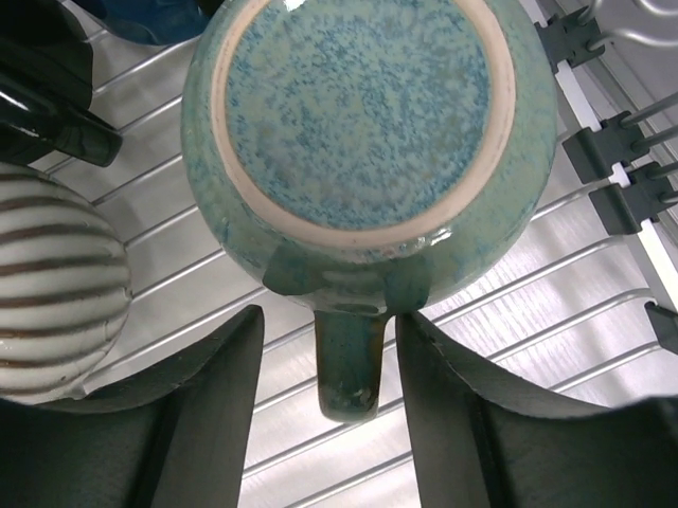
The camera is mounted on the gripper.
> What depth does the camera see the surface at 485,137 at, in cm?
I'd estimate 8.5 cm.
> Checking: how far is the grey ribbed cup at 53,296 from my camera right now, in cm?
Around 13.3 cm.
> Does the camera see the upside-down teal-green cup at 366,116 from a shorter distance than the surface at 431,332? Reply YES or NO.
YES
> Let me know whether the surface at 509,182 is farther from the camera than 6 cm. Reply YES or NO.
YES
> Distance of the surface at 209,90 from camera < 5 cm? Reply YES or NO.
NO
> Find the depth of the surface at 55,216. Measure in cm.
Somewhere near 13.8 cm.
